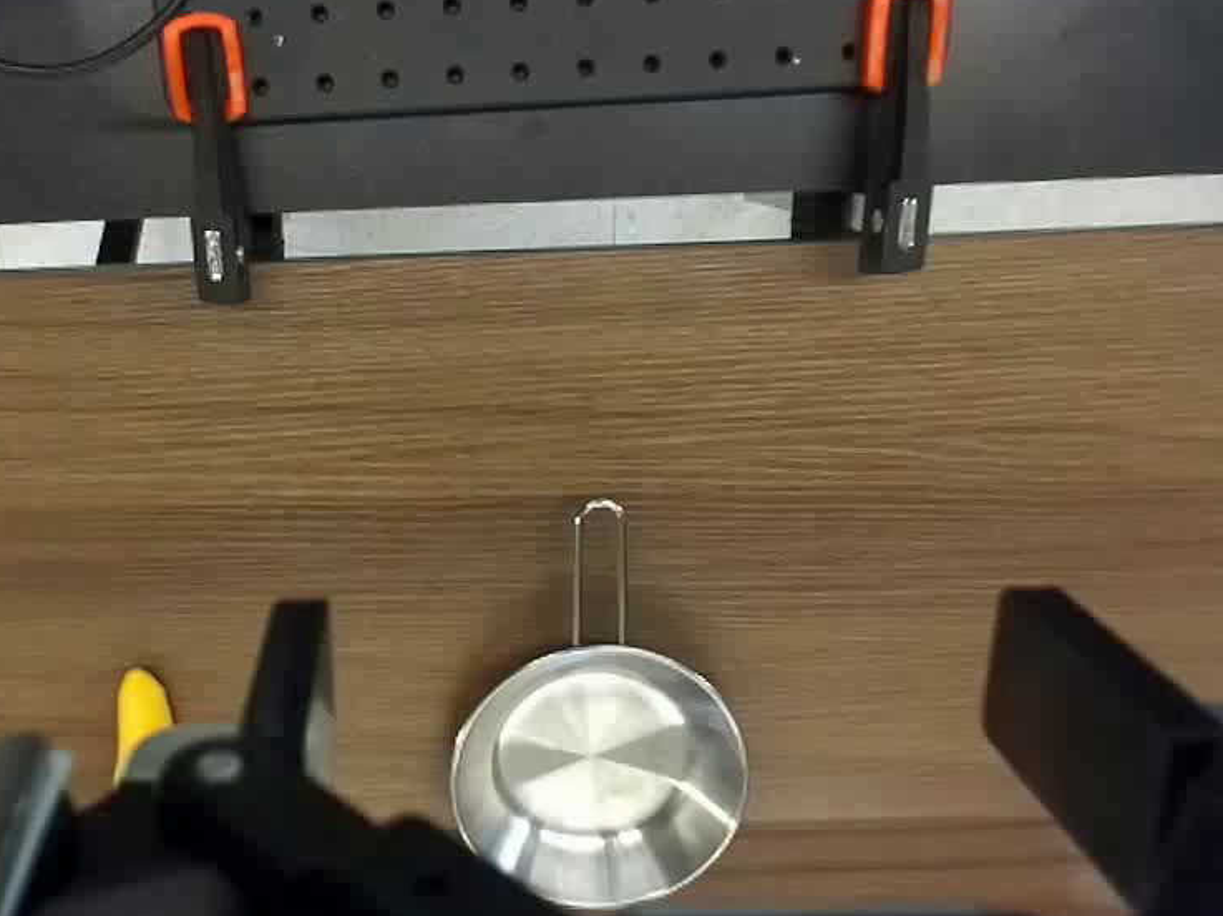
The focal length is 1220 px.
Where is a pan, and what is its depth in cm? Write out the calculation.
Pixel: (601, 762)
Edges: (519, 667), (749, 789)
Size in the image = √((749 − 519)² + (789 − 667)²) = 260 px
Real size ≈ 12.0 cm
Distance = focal length × real size ÷ size in the image = 1220 × 12.0 ÷ 260 = 56.3 cm
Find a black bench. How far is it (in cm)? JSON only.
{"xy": [558, 160], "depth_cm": 49.0}
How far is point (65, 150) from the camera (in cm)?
49.7
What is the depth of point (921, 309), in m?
0.511
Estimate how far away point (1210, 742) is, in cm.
12.5
